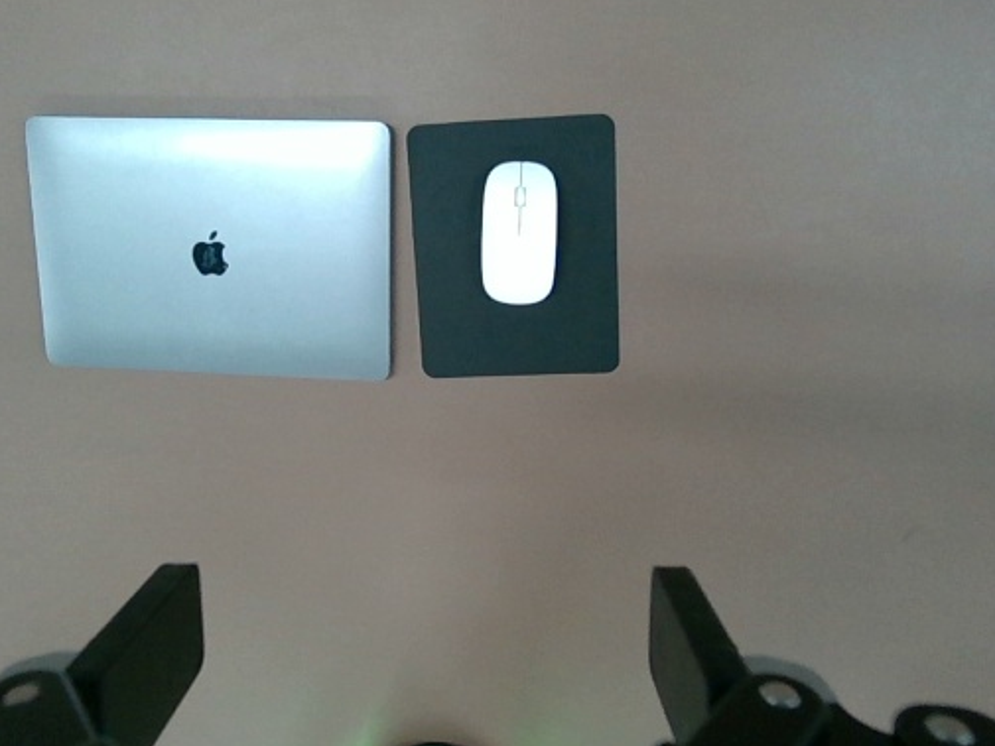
### In actual dimensions, is the mouse or the silver laptop shorter in length?
the mouse

### Tell me the move, in the camera's own directions (left/right, up/down, forward/back), that brings the silver laptop at 211,245 to where the mouse at 521,191 is. Use centimetres.
right 25.3cm, up 3.7cm, back 3.8cm

